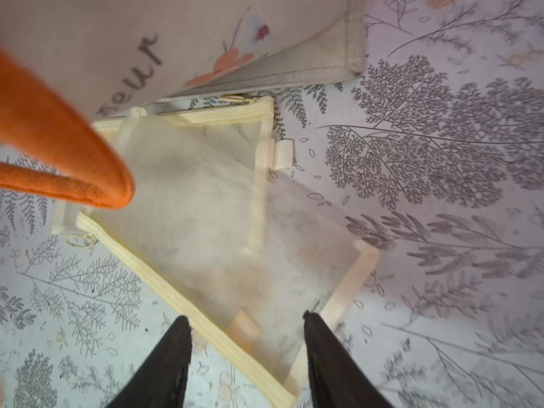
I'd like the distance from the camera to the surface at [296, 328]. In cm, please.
Maybe 16.7 centimetres.

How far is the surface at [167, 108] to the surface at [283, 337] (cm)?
It's about 21.7 centimetres.

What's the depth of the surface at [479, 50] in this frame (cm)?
Maybe 17.3 centimetres.

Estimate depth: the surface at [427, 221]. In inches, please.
6.4 inches.

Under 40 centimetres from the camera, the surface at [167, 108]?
Yes.

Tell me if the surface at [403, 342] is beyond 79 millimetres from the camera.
Yes.

